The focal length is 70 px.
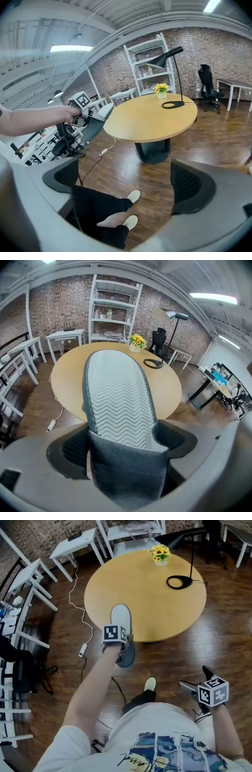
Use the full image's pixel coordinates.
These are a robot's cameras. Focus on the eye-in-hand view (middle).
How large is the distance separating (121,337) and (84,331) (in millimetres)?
1136

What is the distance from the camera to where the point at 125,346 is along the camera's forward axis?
3.021 feet

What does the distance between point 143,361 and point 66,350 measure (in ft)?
9.875

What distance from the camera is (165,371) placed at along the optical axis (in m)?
0.656

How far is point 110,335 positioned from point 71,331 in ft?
3.427

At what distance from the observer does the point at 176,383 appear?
55.7cm

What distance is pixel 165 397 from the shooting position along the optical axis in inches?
16.54

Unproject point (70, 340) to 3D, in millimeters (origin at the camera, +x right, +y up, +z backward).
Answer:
(-1939, 1593, -1994)

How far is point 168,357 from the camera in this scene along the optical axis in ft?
10.995

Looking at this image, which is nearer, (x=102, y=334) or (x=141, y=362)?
(x=141, y=362)

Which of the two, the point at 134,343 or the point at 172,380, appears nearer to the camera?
the point at 172,380

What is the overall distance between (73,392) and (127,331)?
287.6 centimetres

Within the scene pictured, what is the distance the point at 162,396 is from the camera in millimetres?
420

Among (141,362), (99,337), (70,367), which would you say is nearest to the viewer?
(70,367)

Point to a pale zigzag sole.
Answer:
(117, 387)

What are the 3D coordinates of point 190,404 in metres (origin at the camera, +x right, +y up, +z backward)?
(1.728, -0.484, -1.624)

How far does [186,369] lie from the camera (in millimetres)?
3359

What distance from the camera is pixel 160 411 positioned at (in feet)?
1.111
